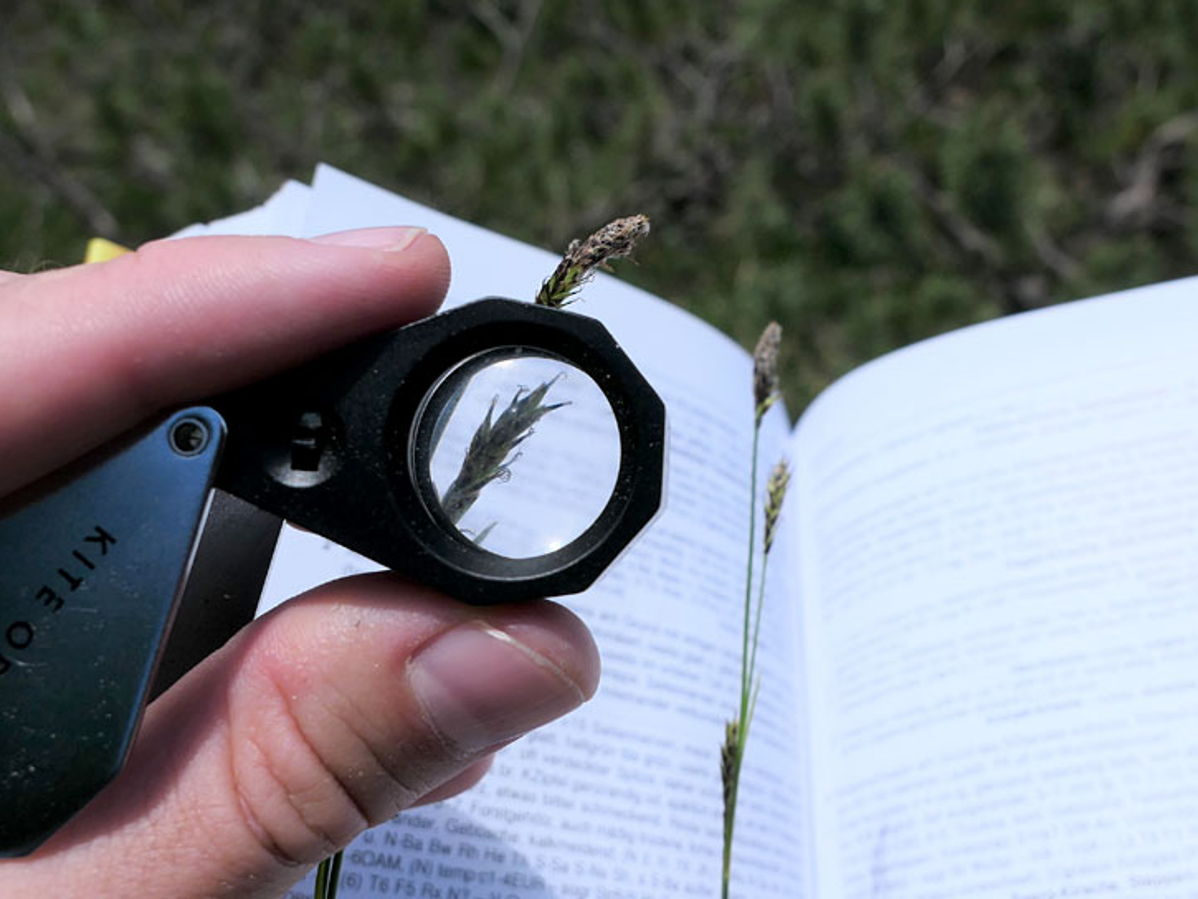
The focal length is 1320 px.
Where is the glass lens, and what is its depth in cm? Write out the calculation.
Pixel: (516, 451)
Opposite edges: (433, 390), (599, 513)
Apparent size = √((599 - 433)² + (513 - 390)²) = 207 px
Actual size ≈ 2.2 cm
Distance from the camera = focal length × actual size / apparent size = 1320 × 2.2 / 207 = 14.0 cm
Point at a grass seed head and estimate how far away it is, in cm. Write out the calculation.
Pixel: (592, 258)
Opposite edges: (536, 303), (648, 217)
Apparent size = √((648 - 536)² + (303 - 217)²) = 141 px
Actual size ≈ 1.4 cm
Distance from the camera = focal length × actual size / apparent size = 1320 × 1.4 / 141 = 13.1 cm
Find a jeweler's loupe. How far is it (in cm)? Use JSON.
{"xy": [190, 556], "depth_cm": 12.7}
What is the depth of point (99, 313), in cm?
12.0
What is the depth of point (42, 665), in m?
0.123
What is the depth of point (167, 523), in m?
0.126
